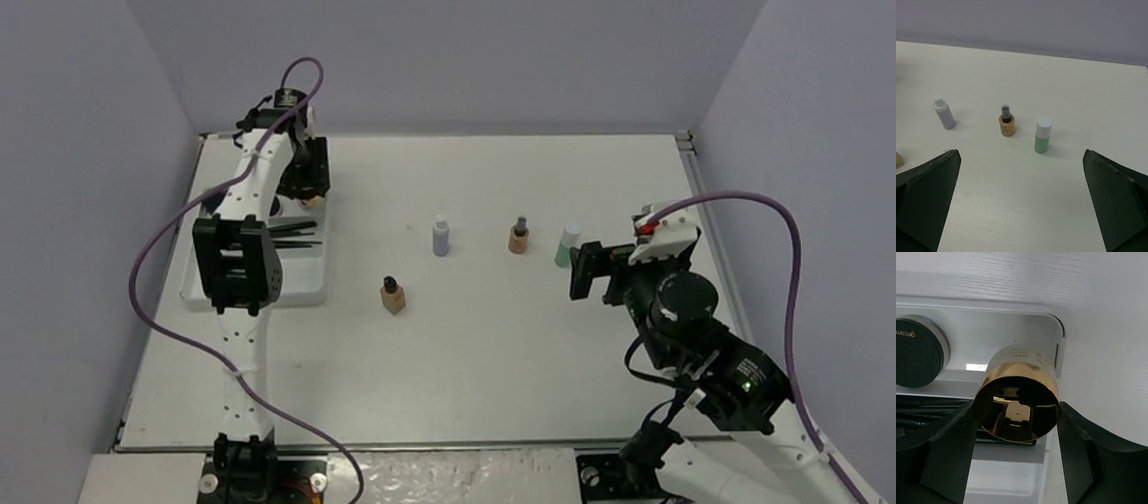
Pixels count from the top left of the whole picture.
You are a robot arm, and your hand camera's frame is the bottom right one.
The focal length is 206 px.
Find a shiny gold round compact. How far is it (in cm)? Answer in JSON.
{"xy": [1017, 409], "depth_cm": 14.1}
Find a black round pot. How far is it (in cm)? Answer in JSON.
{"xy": [907, 352], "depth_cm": 17.4}
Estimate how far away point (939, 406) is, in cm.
21.8
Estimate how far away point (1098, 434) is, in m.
0.084
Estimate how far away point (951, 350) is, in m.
0.201
